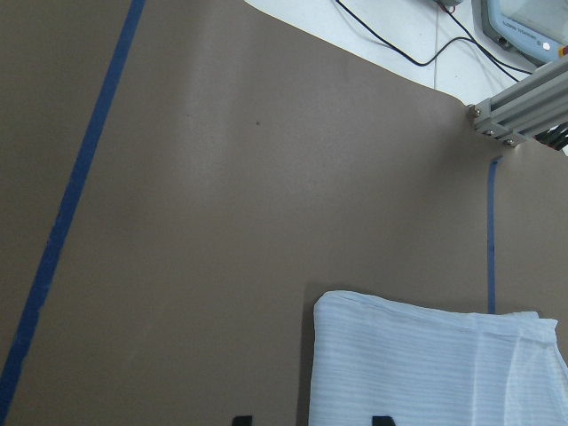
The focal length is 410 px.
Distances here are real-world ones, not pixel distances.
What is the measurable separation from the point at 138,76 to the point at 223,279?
17.3 centimetres

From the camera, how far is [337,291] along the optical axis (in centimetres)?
34.9

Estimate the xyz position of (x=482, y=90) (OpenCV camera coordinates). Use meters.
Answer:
(0.321, -0.202, 0.669)

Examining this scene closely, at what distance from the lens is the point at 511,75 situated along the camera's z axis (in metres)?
0.71

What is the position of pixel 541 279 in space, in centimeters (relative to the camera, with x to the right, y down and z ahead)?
(28.9, 7.2, 46.2)

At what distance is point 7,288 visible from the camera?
0.26 metres

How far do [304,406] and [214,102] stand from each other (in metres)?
0.26

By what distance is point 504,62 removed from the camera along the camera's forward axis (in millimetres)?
710

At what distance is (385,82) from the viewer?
437 millimetres

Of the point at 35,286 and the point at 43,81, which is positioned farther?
the point at 43,81

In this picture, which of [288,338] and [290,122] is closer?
[288,338]

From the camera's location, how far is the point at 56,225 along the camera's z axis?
0.28 m

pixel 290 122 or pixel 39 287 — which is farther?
pixel 290 122

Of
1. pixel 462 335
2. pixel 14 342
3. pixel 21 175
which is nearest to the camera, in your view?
pixel 14 342

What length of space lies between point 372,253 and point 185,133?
194 millimetres

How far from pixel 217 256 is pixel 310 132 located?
0.15 metres

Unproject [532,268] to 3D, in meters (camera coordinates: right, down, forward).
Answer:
(0.277, 0.059, 0.460)

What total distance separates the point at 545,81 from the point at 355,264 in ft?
0.86

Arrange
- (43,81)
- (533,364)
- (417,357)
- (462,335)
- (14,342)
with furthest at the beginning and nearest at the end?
(533,364), (462,335), (417,357), (43,81), (14,342)

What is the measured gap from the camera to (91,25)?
0.32 m

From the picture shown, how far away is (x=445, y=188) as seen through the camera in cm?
43.5

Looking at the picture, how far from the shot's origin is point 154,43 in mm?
340

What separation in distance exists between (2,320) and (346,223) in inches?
10.47
